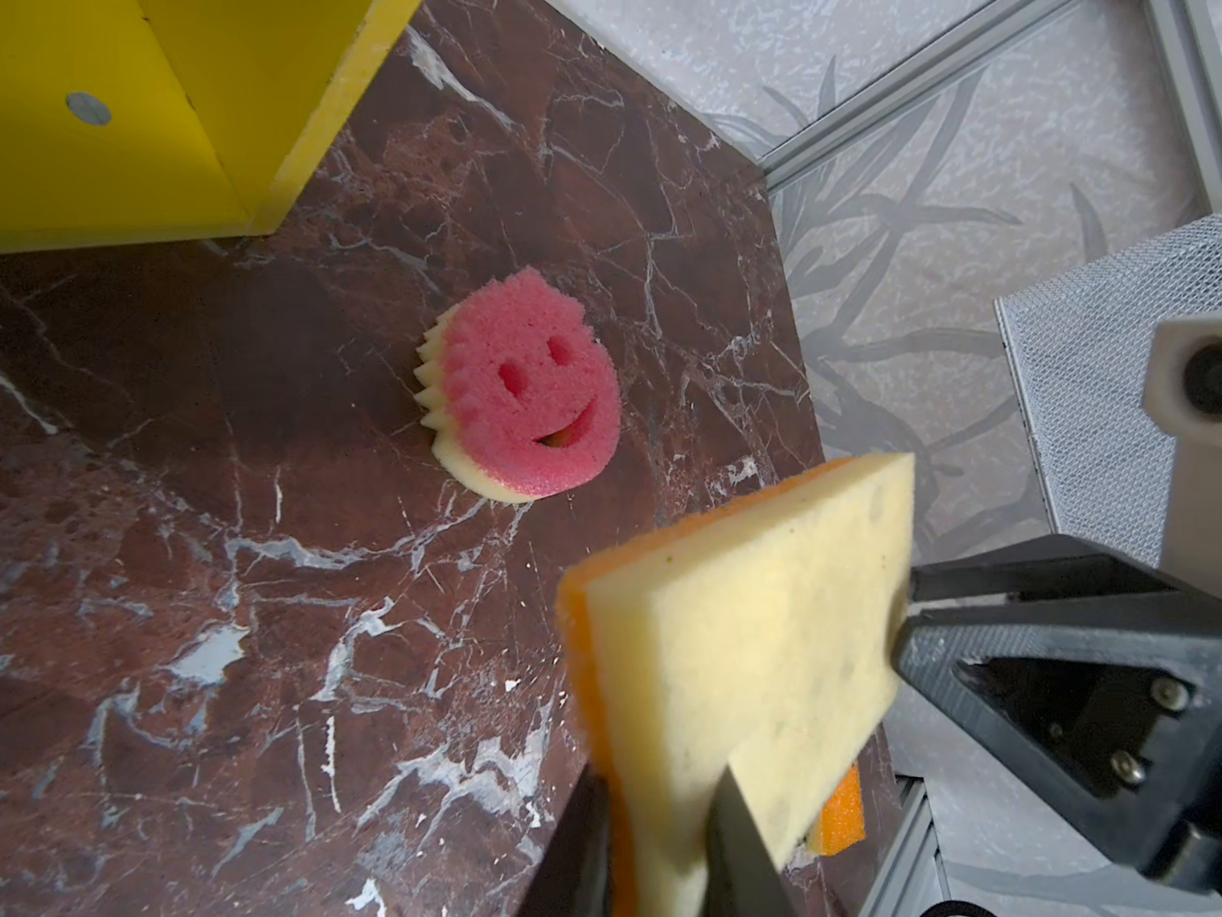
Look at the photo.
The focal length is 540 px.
If the round pink smiley-face sponge seen at column 517, row 373 were knocked directly away from the orange-faced sponge seen at column 726, row 625, would it slide toward the right or left edge of the picture?
A. left
B. right
A. left
Taking x as the pixel column, increasing rightward, which object would argmin over x return: the round pink smiley-face sponge seen at column 517, row 373 or the orange-faced sponge seen at column 726, row 625?
A. the orange-faced sponge
B. the round pink smiley-face sponge
B. the round pink smiley-face sponge
A horizontal line sweeps down the photo from the top edge. Which of the round pink smiley-face sponge seen at column 517, row 373 or the orange-faced sponge seen at column 726, row 625 does it touch first?
A. the orange-faced sponge
B. the round pink smiley-face sponge
B. the round pink smiley-face sponge
If something moved straight from the lens to each object at the same pace, which trip, to the round pink smiley-face sponge seen at column 517, row 373 or the orange-faced sponge seen at column 726, row 625, would be quicker?
A. the orange-faced sponge
B. the round pink smiley-face sponge
A. the orange-faced sponge
